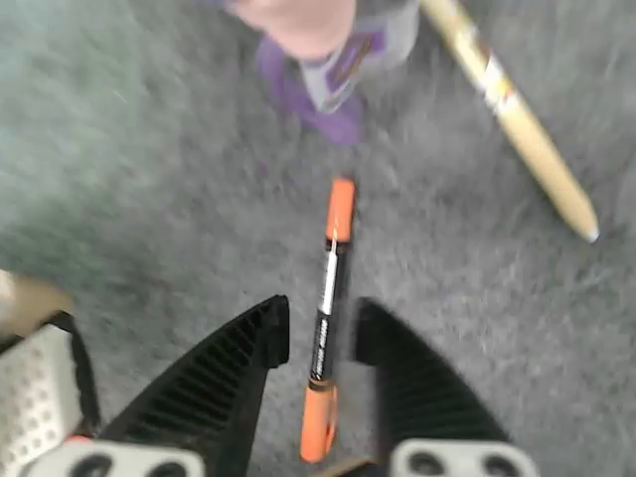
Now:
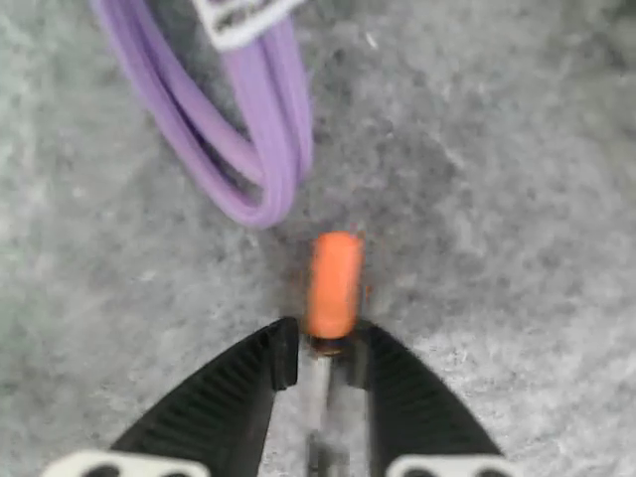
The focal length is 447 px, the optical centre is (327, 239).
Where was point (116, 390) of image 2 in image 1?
[197, 313]
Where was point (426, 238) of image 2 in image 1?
[384, 202]
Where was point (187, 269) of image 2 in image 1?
[251, 221]
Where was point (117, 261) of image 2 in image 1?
[215, 216]
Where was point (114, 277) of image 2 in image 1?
[211, 226]
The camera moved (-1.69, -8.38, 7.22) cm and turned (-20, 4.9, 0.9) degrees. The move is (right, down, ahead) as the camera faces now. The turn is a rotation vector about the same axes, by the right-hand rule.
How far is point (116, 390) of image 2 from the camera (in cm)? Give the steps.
Match in image 1: (197, 313)
Lens distortion: small
With the camera's turn undone = (197, 313) rotated by (20, -4.9, -0.9) degrees = (154, 158)
Shift in y = 158 - 390 = -232 px
Pixels from centre = 158 - 239 = -81 px
Depth = (focal length * move down - pixels from centre * move ahead) / shift = (447 * (-8.38) - (-81) * 7.22) / (-232) = (-3745.86 - (-584.82)) / (-232) = -3161.04 / (-232) = 13.6 cm
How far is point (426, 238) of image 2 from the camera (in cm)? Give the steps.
Match in image 1: (384, 202)
Lens distortion: small
With the camera's turn undone = (384, 202) rotated by (20, -4.9, -0.9) degrees = (347, 33)
Shift in y = 33 - 238 = -205 px
Pixels from centre = 33 - 239 = -206 px
Depth = (focal length * move down - pixels from centre * move ahead) / shift = (447 * (-8.38) - (-206) * 7.22) / (-205) = (-3745.86 - (-1487.32)) / (-205) = -2258.54 / (-205) = 11.0 cm
